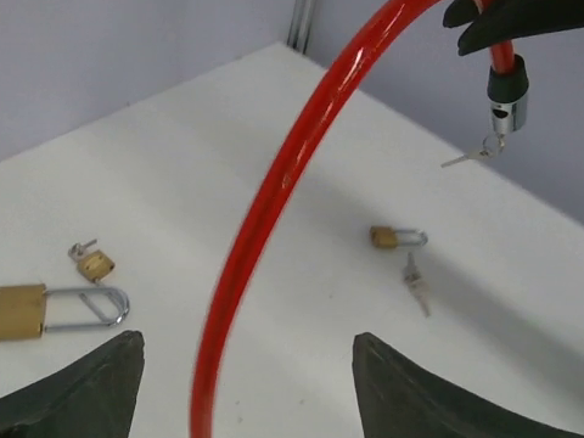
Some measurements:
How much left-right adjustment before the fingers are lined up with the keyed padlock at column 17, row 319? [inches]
8.7 in to the left.
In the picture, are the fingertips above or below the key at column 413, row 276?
Below.
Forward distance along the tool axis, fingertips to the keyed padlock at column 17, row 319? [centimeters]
17.5 cm.
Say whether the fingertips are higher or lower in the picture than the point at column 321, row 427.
Higher.
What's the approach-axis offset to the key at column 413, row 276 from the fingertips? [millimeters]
278 mm.
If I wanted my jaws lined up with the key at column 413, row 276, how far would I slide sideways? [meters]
0.187 m to the right.
